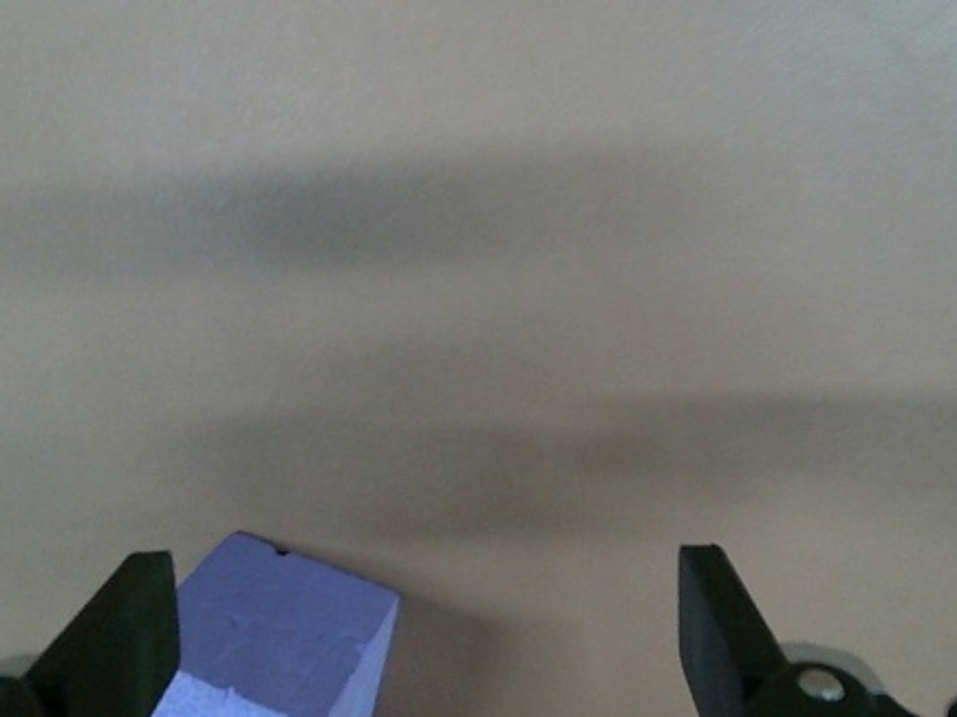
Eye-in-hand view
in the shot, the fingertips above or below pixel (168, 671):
above
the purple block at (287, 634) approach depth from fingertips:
2.4 in
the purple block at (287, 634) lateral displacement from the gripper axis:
1.7 in to the left
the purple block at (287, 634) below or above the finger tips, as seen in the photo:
below
